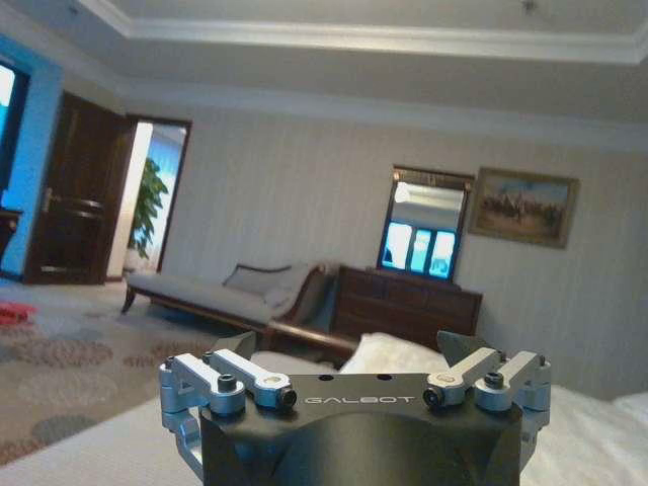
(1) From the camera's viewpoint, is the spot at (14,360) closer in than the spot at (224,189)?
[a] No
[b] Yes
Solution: [b]
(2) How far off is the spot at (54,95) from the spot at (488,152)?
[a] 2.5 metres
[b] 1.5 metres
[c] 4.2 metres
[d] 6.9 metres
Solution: [c]
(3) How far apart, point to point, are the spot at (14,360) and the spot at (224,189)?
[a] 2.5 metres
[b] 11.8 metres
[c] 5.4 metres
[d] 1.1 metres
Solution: [a]
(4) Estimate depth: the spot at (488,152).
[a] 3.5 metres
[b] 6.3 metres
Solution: [a]
